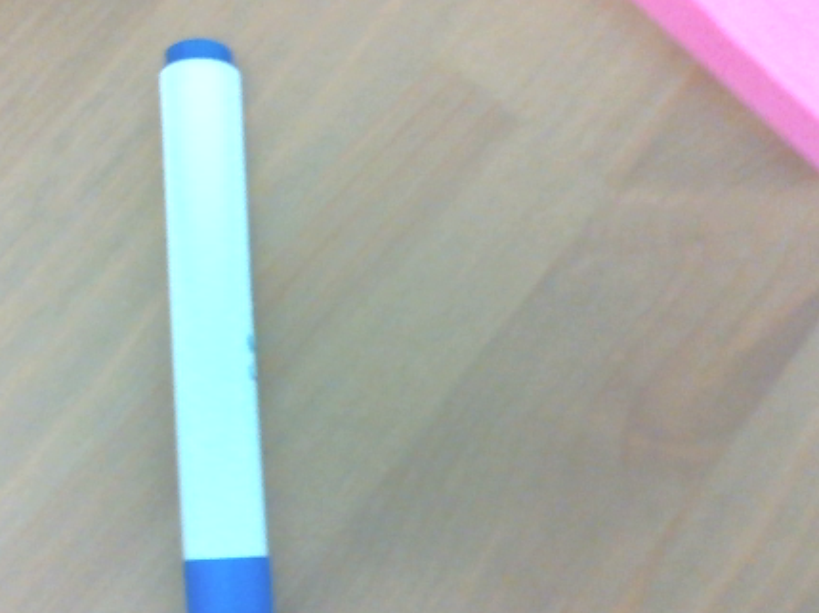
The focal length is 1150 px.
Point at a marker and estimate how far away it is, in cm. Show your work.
Location: (214, 407)
Endpoints: (176, 410), (258, 405)
Size in the image = sqrt((258 - 176)^2 + (410 - 405)^2) = 82 px
Real size: about 1.5 cm
Distance = focal length * real size / size in the image = 1150 * 1.5 / 82 = 21.0 cm
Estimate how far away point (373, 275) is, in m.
0.23
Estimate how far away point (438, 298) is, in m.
0.23
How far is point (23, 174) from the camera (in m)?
0.23
